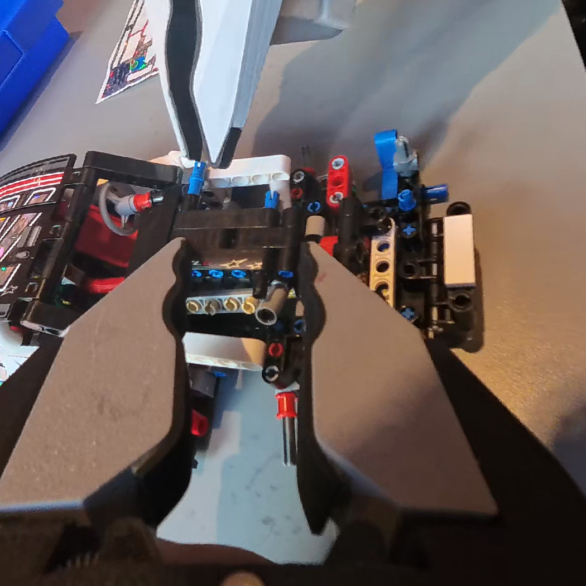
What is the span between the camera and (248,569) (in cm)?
5.3

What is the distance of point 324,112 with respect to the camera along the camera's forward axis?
0.230 metres

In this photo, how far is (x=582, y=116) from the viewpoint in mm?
177

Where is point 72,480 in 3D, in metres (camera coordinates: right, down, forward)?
(-0.033, 0.027, 0.063)

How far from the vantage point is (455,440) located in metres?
0.076

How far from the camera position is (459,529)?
6.4 cm

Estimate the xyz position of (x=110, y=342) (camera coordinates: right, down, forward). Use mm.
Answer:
(-38, 10, 88)

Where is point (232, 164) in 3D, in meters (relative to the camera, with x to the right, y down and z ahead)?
(-0.025, -0.050, 0.171)

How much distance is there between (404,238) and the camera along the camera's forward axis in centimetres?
15.4

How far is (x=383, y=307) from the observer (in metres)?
0.104

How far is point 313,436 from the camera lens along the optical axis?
0.074m

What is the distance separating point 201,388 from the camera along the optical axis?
0.561ft
